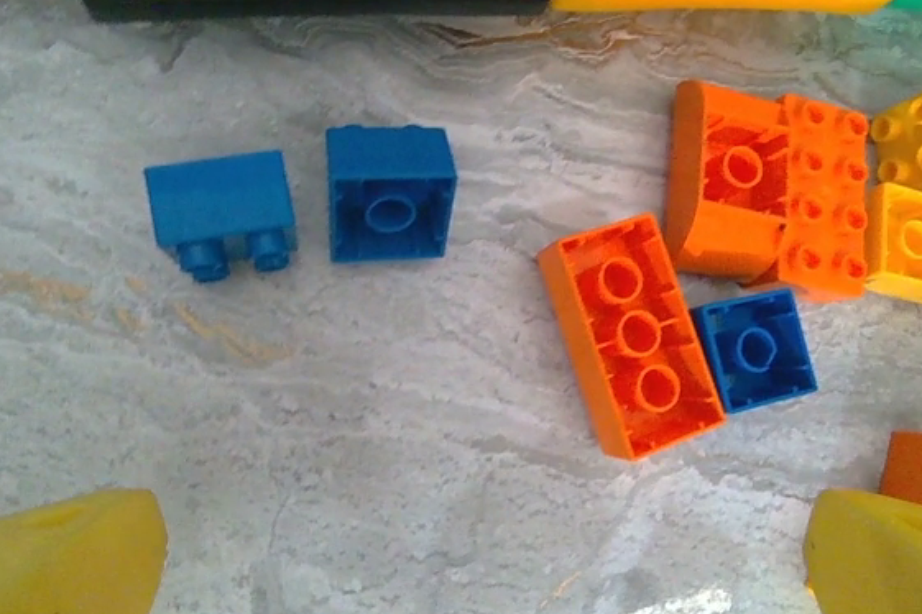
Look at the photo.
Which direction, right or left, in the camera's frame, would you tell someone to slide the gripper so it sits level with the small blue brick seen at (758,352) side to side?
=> Right.
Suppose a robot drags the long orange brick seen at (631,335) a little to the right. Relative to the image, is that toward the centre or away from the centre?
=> Away from the centre.
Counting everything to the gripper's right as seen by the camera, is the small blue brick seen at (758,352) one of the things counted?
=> Yes.
